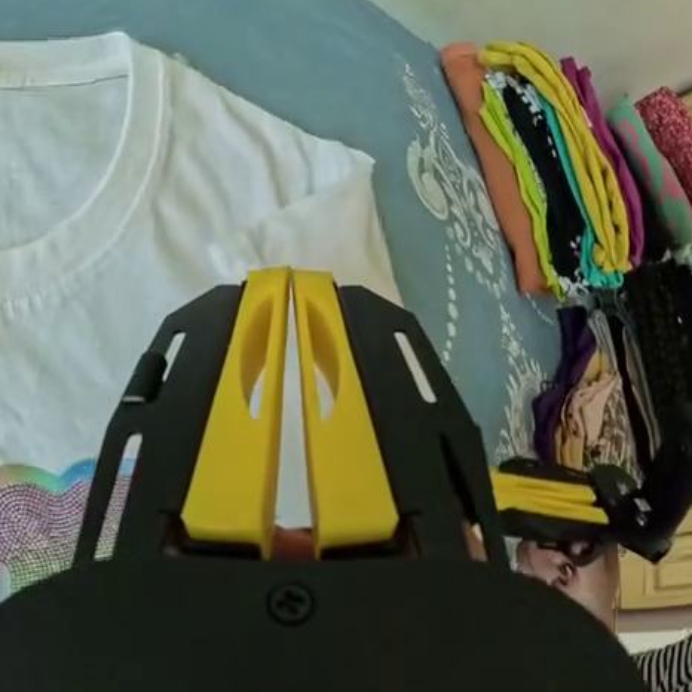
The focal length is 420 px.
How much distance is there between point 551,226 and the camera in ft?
1.948

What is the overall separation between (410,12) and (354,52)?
0.387m

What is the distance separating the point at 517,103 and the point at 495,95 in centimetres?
4.0

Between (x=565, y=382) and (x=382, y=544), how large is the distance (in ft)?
2.224

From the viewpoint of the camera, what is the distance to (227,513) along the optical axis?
6.5cm

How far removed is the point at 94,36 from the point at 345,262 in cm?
25.7

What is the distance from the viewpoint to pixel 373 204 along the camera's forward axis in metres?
0.370

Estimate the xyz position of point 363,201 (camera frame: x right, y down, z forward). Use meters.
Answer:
(0.017, -0.126, 0.353)

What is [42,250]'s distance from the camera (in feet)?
0.558

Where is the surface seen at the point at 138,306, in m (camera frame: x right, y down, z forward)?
(-0.112, -0.019, 0.207)

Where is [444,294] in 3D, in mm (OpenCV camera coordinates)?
(110, -55, 455)

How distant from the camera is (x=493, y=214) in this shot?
64.3 cm

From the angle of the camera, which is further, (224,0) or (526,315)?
(526,315)

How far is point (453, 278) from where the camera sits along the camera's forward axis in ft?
1.576

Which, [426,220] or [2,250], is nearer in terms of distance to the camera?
[2,250]

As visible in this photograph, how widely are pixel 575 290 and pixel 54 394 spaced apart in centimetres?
68.0

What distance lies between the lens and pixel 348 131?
1.274 ft

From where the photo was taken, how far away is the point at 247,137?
0.279m

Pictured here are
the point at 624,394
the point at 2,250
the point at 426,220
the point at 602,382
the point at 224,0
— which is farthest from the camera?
the point at 624,394

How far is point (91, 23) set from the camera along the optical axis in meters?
0.196

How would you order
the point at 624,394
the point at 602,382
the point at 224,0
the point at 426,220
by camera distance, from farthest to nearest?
the point at 624,394, the point at 602,382, the point at 426,220, the point at 224,0

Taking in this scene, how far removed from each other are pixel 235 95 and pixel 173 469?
30.2 cm

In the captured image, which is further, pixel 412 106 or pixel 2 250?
pixel 412 106
